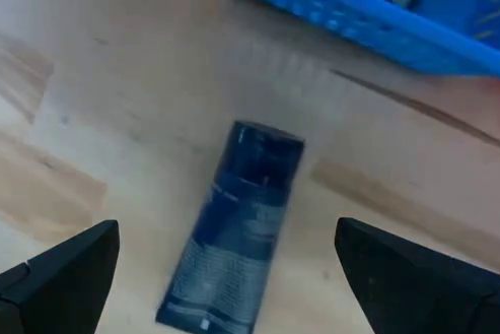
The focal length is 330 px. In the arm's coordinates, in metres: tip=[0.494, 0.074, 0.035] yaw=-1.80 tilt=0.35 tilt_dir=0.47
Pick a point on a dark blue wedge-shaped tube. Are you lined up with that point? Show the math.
Dark blue wedge-shaped tube: pixel (234, 238)
Where the gripper would land: (242, 225)
Error right in the picture: about -0.003 m
Error up in the picture: about -0.006 m
Picture right, in the arm's axes = (cos(yaw), sin(yaw)) = (cos(-1.80), sin(-1.80)) = (-0.227, -0.974)
Picture up, in the arm's axes = (-sin(yaw), cos(yaw)) = (0.974, -0.227)
Move = error right * picture right + error up * picture up = -0.003 * (-0.227, -0.974) + (-0.006) * (0.974, -0.227) = (-0.005, 0.004) m
Target = tip + move = (0.494, 0.074) + (-0.005, 0.004) = (0.489, 0.078) m
Distance to move = sqrt((-0.005)^2 + 0.004^2) = 0.006 m
Lined up (within 0.02 m)? 0.006 < 0.02, so yes
